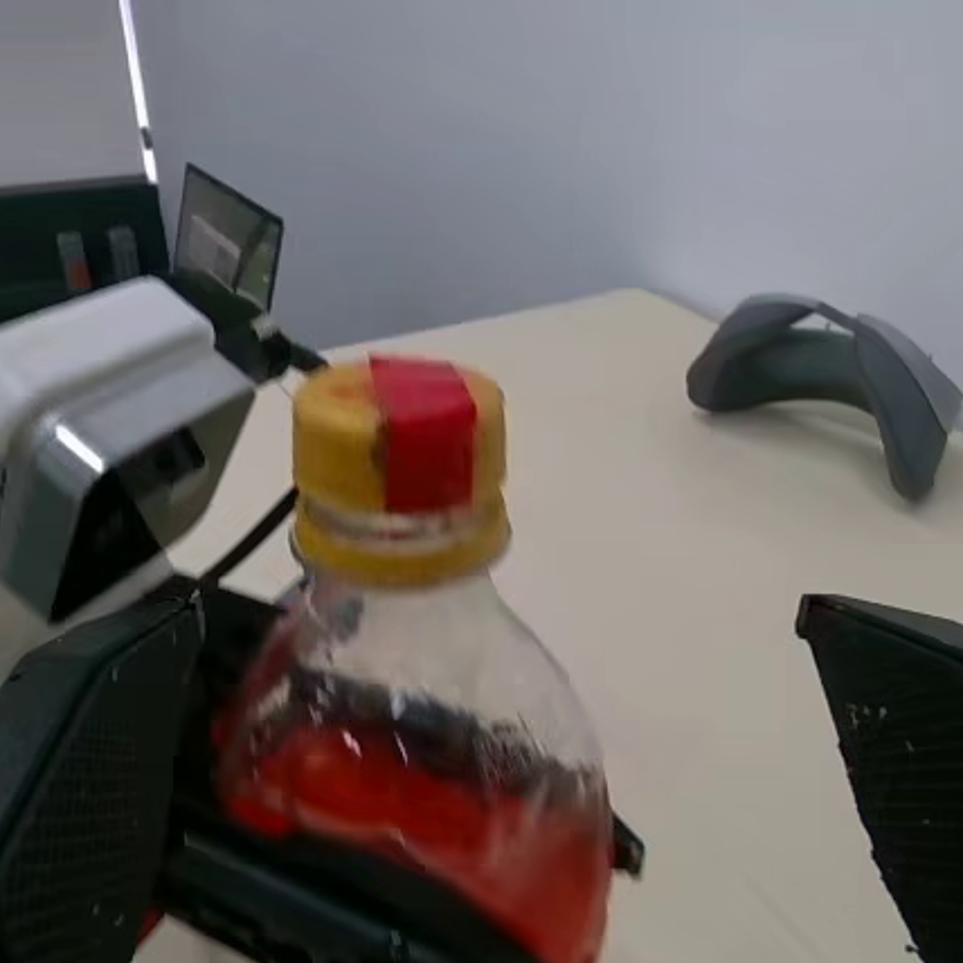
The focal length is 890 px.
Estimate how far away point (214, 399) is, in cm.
13.6
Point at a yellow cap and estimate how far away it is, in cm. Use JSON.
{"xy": [397, 437], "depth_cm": 10.2}
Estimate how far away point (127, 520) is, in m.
0.138
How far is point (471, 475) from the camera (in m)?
0.107
